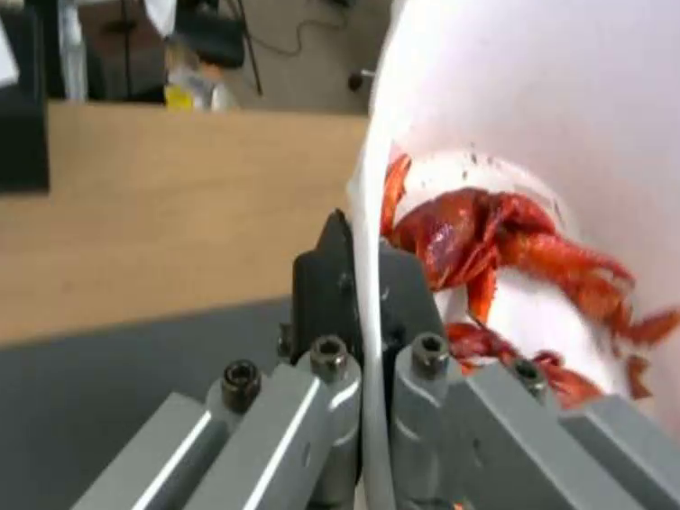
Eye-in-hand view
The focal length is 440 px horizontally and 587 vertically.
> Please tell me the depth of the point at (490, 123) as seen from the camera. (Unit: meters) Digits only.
0.232
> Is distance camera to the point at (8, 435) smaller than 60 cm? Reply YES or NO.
YES.
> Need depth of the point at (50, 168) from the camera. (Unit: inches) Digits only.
18.1
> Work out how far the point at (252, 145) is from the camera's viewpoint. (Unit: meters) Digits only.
0.604
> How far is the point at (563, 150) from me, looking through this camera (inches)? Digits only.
9.4
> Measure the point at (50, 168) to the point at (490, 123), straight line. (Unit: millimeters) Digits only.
459
